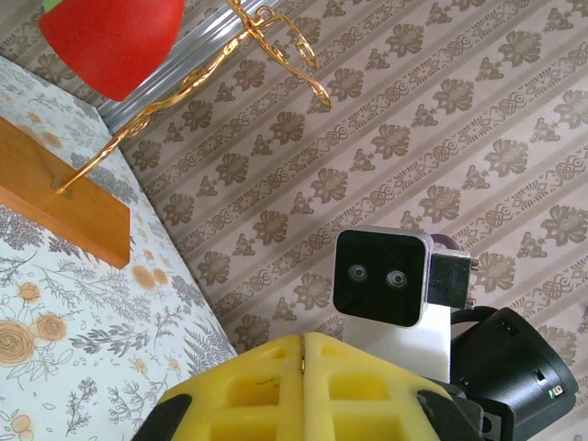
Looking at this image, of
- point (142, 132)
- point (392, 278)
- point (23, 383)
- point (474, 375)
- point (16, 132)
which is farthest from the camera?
point (142, 132)

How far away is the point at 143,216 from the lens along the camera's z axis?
0.614 meters

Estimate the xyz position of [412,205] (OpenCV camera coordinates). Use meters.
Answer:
(0.204, -0.028, 0.629)

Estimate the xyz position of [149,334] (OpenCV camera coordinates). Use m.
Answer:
(-0.182, 0.140, 0.439)

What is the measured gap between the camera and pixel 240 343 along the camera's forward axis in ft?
2.160

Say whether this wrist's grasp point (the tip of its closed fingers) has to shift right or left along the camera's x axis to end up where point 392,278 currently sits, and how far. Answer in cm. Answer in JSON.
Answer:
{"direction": "right", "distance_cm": 4.0}

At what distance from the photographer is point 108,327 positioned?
1.269 feet

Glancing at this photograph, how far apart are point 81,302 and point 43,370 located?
91 mm

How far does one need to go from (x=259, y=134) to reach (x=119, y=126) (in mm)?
308

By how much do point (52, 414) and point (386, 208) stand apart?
532mm

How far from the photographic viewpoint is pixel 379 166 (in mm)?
648

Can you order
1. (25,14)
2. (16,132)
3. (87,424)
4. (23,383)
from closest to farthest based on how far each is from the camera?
(23,383)
(87,424)
(16,132)
(25,14)

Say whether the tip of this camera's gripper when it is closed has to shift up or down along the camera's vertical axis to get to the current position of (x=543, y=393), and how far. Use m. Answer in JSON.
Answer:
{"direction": "down", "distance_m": 0.058}

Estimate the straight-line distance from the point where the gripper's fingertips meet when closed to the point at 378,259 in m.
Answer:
0.076

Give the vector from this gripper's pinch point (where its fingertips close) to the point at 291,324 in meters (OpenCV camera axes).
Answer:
(-0.012, 0.152, 0.551)

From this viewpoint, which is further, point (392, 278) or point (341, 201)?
point (341, 201)

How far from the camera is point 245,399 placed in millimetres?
74

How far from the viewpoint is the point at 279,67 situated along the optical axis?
2.322 ft

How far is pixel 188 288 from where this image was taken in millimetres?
593

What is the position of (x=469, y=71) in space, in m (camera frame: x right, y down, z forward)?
(0.307, -0.268, 0.635)

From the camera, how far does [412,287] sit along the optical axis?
0.154 m

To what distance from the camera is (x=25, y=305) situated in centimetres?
31.7

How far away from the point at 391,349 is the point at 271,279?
1.640 feet

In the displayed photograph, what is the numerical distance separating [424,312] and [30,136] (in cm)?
51.2

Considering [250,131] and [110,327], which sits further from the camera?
[250,131]

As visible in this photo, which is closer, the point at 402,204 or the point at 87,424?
the point at 87,424

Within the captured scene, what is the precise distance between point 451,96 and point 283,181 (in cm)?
34.0
